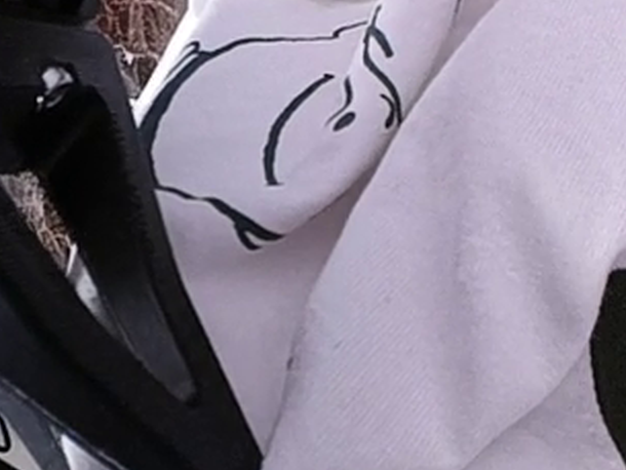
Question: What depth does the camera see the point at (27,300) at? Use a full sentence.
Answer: The distance from the camera to the point at (27,300) is 67 mm.

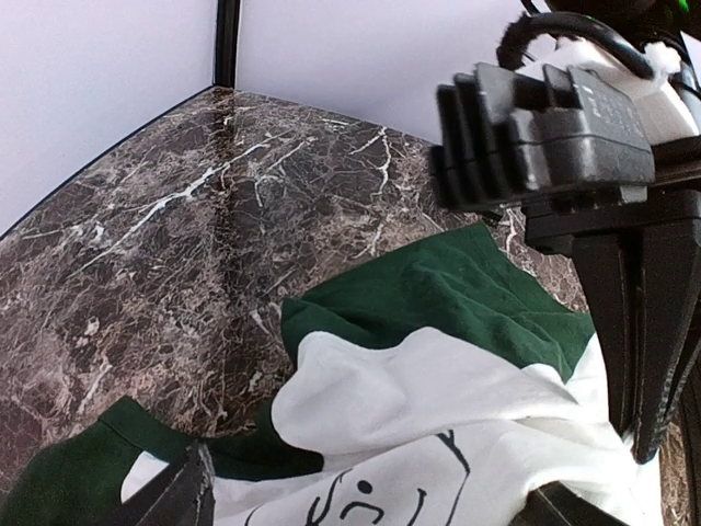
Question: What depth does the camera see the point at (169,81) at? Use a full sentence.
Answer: The distance from the camera to the point at (169,81) is 490 mm.

